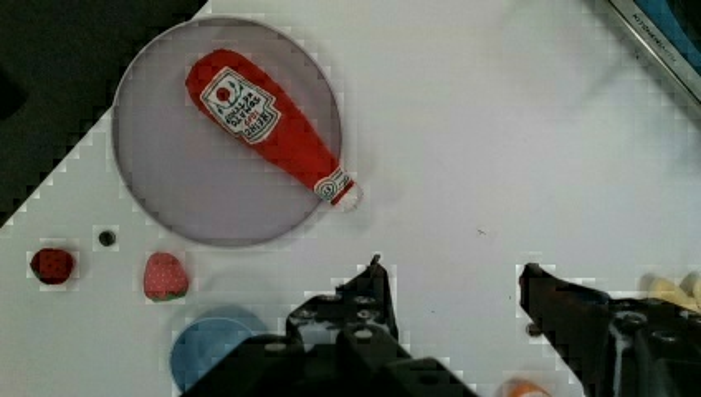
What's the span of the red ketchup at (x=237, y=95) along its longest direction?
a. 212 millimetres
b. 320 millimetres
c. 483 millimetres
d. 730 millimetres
a. 212 millimetres
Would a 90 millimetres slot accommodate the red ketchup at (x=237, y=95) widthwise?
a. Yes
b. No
a. Yes
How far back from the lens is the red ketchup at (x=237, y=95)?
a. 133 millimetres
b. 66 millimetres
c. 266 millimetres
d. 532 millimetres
d. 532 millimetres
